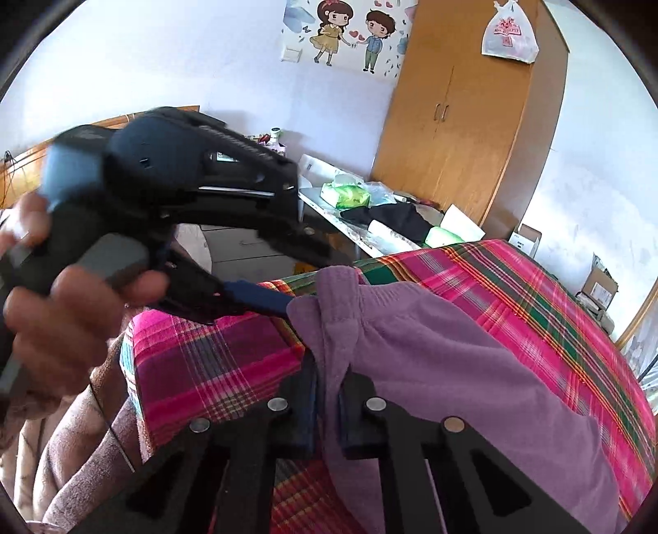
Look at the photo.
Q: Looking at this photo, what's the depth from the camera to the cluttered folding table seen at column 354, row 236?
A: Maybe 62.7 cm.
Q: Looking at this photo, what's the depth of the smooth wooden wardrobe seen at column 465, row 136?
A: Maybe 86.1 cm.
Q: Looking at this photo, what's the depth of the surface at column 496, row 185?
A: Maybe 81.3 cm.
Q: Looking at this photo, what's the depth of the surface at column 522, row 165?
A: Maybe 79.8 cm.
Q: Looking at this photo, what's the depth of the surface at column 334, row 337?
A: Maybe 11.2 cm.
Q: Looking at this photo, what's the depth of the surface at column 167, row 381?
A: Maybe 13.1 cm.
